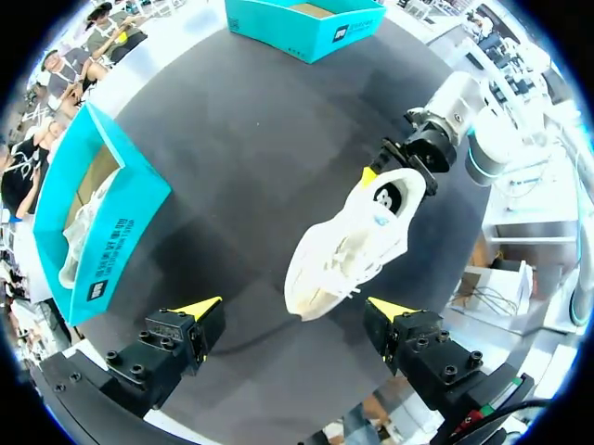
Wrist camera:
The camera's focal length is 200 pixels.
- the point at (x=406, y=294) depth estimate: 350 millimeters.
- lens-to-point at (x=153, y=195) distance: 266 millimeters.
- Euclidean the point at (x=406, y=294)–the point at (x=153, y=195): 521 millimeters.
- distance camera to the point at (x=461, y=211): 376 millimeters.
